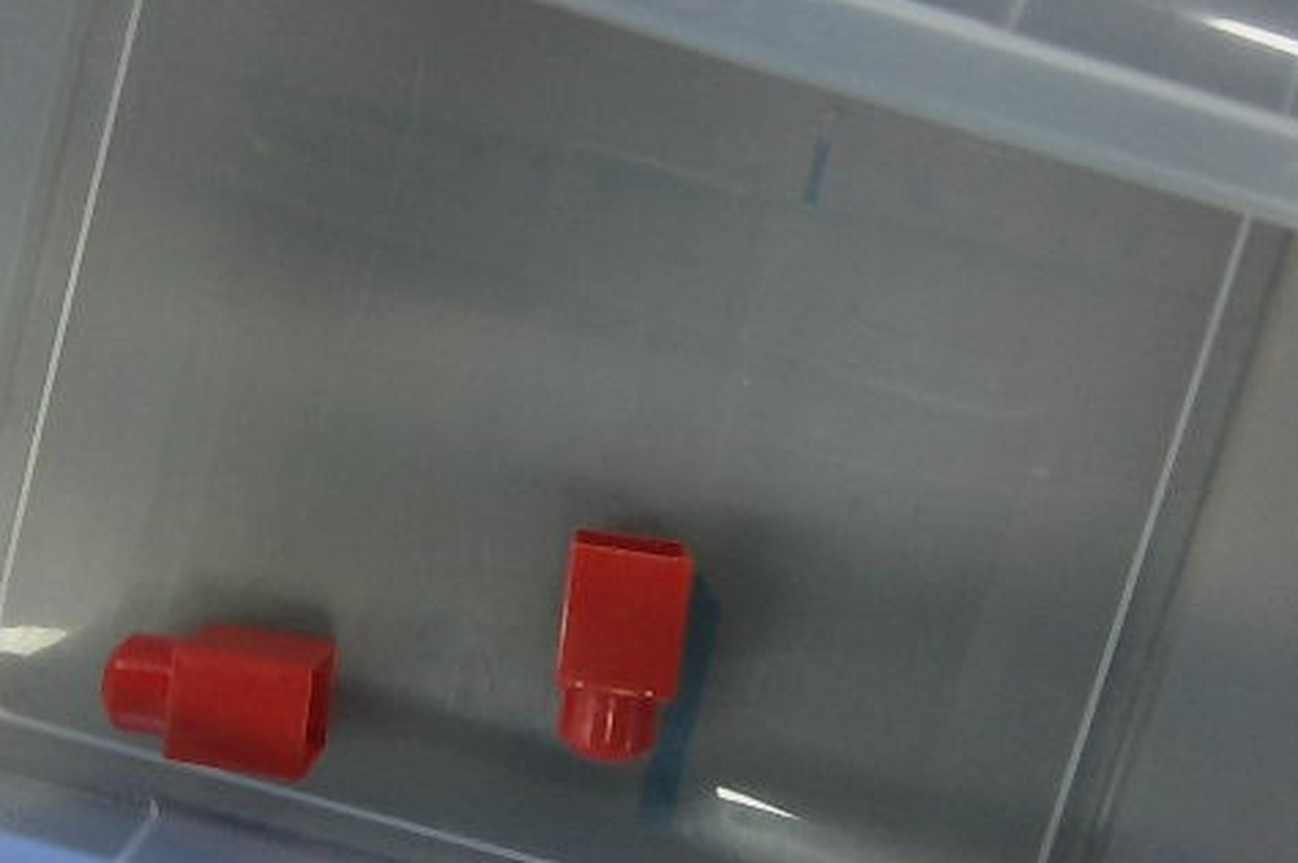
Operator: Quick check: the red block at (233, 700) wider than 0.7 inches?
Options: Yes | No
Robot: Yes
Operator: From the image, estimate how long the red block at (233, 700) really is.
Options: 2.3 inches | 4.4 inches | 8.5 inches | 1.2 inches
Robot: 2.3 inches
Operator: Where along the depth axis is the red block at (233, 700), counting from the camera?
Options: 12.9 inches | 6.1 inches | 4.1 inches | 8.8 inches
Robot: 12.9 inches
